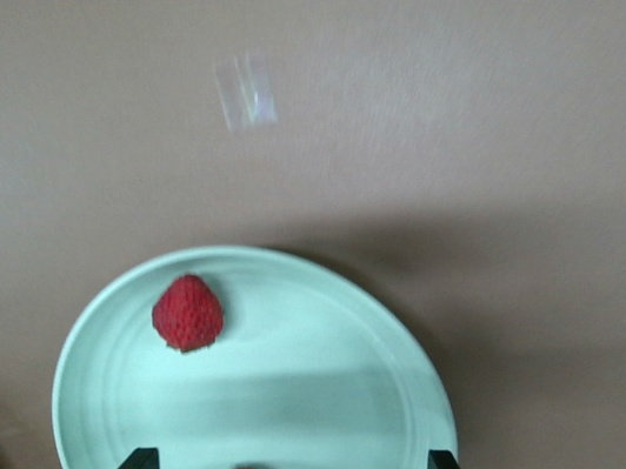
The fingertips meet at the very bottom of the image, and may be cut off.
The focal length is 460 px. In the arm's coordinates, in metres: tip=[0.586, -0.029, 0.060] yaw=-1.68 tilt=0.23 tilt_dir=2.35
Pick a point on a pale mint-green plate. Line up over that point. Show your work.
Pale mint-green plate: at (332, 388)
Spot straight below the gripper: (321, 380)
Gap right in the picture ≈ 0.006 m
Gap up in the picture ≈ -0.004 m
Picture right, in the arm's axes = (cos(yaw), sin(yaw)) = (cos(-1.68), sin(-1.68)) = (-0.109, -0.994)
Picture up, in the arm's axes = (-sin(yaw), cos(yaw)) = (0.994, -0.109)
Move = gap right * picture right + gap up * picture up = 0.006 * (-0.109, -0.994) + (-0.004) * (0.994, -0.109) = (-0.005, -0.006) m
Target = tip + move = (0.586, -0.029) + (-0.005, -0.006) = (0.581, -0.035) m
Length of the move = sqrt((-0.005)^2 + (-0.006)^2) = 0.008 m
Lined up already (within 0.02 m)? 0.008 < 0.02, so yes
